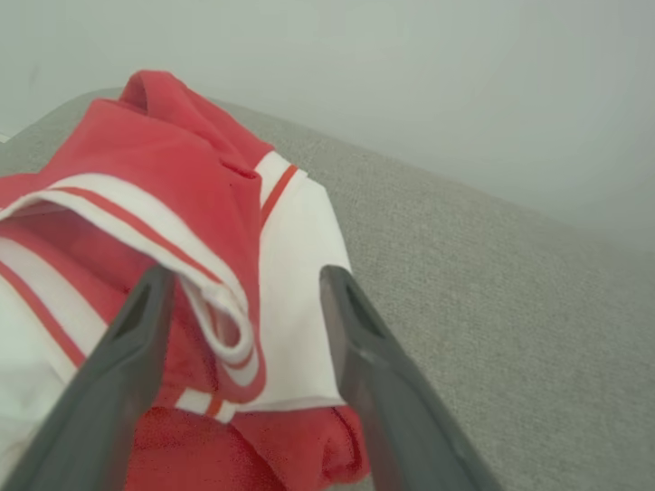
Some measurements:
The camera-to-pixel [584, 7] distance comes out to 388 mm.
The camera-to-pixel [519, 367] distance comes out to 209 mm.
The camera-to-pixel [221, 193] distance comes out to 115 mm.
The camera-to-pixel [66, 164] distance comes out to 116 mm.
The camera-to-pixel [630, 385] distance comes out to 226 mm.
